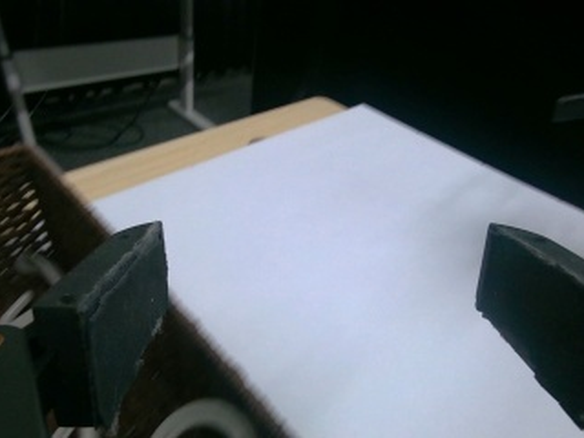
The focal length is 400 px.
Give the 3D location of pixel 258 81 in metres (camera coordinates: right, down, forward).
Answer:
(-0.160, -0.653, 1.876)

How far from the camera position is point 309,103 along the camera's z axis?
809 mm

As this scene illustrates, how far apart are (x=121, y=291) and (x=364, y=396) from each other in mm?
295

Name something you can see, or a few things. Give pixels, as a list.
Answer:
- pale hanger bar (39, 269)

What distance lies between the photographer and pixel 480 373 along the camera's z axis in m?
0.357

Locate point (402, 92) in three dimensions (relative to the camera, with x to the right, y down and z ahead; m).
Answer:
(0.337, -0.388, 1.211)

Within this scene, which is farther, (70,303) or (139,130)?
(139,130)

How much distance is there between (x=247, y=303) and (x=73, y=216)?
0.168 meters

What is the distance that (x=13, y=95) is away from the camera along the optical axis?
144.3cm

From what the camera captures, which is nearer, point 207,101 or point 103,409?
point 103,409

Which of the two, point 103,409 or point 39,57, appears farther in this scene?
point 39,57

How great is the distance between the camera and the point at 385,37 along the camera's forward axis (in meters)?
1.213

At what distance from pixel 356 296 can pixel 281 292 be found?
0.077 m

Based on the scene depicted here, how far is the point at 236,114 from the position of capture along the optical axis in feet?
7.454

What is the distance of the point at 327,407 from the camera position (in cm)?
30.9

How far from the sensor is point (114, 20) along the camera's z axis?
1853 mm

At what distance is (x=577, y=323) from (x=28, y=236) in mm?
383

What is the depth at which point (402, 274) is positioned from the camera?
0.437m
